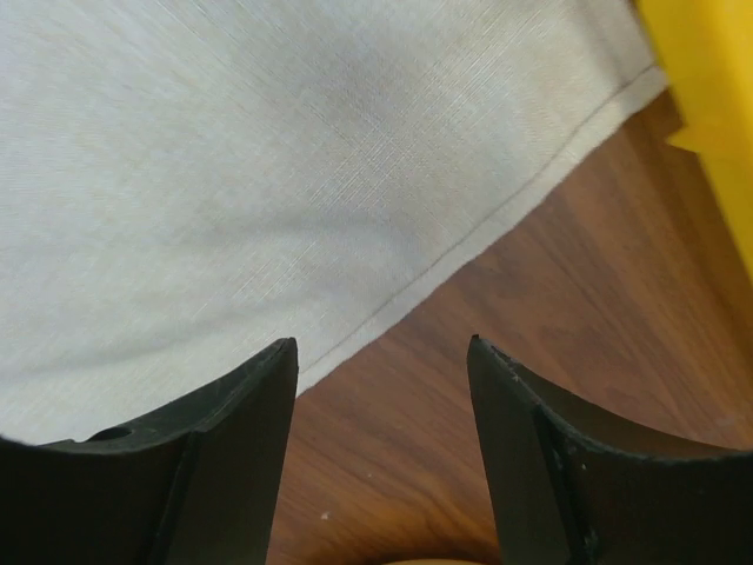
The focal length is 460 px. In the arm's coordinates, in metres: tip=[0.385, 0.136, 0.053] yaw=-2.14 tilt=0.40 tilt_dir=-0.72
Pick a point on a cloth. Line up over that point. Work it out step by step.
Cloth: at (233, 175)
Where the gripper would land: (375, 277)
Gap right in the image ≈ -0.052 m
Gap up in the image ≈ 0.044 m
Image right, in the arm's axes = (cos(yaw), sin(yaw)) = (cos(-2.14), sin(-2.14)) = (-0.539, -0.842)
Image up, in the arm's axes = (-sin(yaw), cos(yaw)) = (0.842, -0.539)
Move = gap right · image right + gap up · image up = -0.052 · (-0.539, -0.842) + 0.044 · (0.842, -0.539) = (0.065, 0.020) m
New position = tip + move = (0.385, 0.136) + (0.065, 0.020) = (0.450, 0.156) m
Length of the move = √(0.065² + 0.020²) = 0.068 m
Lined up already (within 0.02 m)? 0.068 ≥ 0.02, so no
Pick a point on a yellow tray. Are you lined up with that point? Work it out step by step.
Yellow tray: at (701, 38)
Where the gripper would land: (375, 277)
Gap right in the image ≈ 0.078 m
Gap up in the image ≈ 0.088 m
Image right, in the arm's axes = (cos(yaw), sin(yaw)) = (cos(-2.14), sin(-2.14)) = (-0.539, -0.842)
Image up, in the arm's axes = (-sin(yaw), cos(yaw)) = (0.842, -0.539)
Move = gap right · image right + gap up · image up = 0.078 · (-0.539, -0.842) + 0.088 · (0.842, -0.539) = (0.032, -0.113) m
New position = tip + move = (0.385, 0.136) + (0.032, -0.113) = (0.417, 0.023) m
Length of the move = √(0.032² + (-0.113)²) = 0.117 m
Lined up (within 0.02 m)? 0.117 ≥ 0.02, so no
